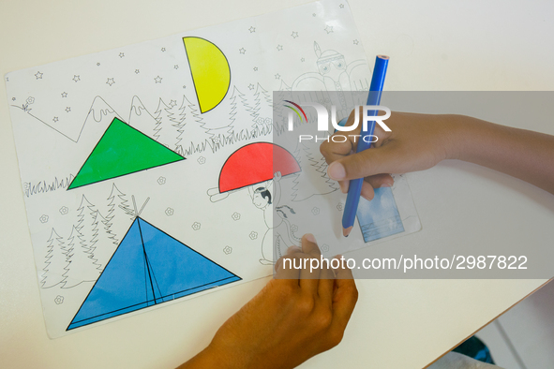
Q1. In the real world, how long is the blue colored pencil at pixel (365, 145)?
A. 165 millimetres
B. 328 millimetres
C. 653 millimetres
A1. A

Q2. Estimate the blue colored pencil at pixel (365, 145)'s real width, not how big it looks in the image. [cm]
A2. 1.0 centimetres

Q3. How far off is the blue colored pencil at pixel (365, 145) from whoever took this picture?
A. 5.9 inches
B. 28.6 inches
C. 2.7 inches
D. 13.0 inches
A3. D

